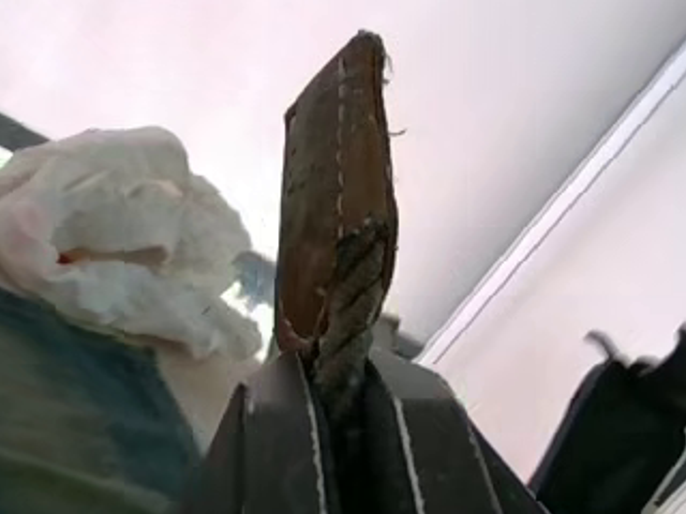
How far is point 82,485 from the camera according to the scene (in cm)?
35.2

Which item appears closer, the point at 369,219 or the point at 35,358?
the point at 369,219

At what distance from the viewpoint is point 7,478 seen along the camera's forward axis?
0.316 metres

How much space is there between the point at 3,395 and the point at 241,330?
0.843 ft

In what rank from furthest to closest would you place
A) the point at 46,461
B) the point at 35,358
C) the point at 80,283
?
the point at 80,283
the point at 35,358
the point at 46,461

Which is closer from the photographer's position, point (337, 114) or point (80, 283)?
point (337, 114)

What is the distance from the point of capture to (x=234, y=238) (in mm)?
660

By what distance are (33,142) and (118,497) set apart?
52.8 centimetres

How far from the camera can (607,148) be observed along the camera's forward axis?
1554 millimetres

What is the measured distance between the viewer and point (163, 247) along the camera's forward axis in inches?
22.08

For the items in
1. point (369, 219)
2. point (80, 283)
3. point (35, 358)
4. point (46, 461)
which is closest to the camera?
point (369, 219)

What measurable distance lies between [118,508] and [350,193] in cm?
30.7

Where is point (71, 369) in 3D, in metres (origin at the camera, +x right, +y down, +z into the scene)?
(-0.149, 0.061, 0.445)

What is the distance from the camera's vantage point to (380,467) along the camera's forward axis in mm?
74

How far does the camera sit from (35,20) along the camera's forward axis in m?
0.757

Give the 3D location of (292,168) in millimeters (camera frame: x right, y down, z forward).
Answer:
(-7, -11, 108)

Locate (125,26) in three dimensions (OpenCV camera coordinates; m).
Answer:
(-0.217, -0.228, 0.833)

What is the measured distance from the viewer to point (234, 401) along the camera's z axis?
0.084m

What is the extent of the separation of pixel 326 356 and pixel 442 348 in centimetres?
149.8

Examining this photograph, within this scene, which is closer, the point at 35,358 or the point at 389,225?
the point at 389,225

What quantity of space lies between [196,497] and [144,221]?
0.499m

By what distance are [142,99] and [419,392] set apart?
85.3cm

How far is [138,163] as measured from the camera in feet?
1.822
